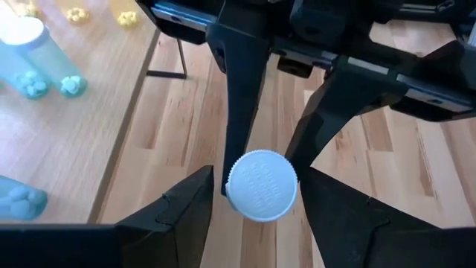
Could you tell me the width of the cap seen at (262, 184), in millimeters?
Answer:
Something like 26 millimeters.
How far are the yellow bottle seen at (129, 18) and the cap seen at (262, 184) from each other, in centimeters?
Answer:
Somewhere around 24.4 centimeters.
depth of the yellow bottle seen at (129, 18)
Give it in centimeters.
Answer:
That's 24.7 centimeters.
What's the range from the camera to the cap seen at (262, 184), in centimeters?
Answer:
The camera is 8.9 centimeters from the cap seen at (262, 184).
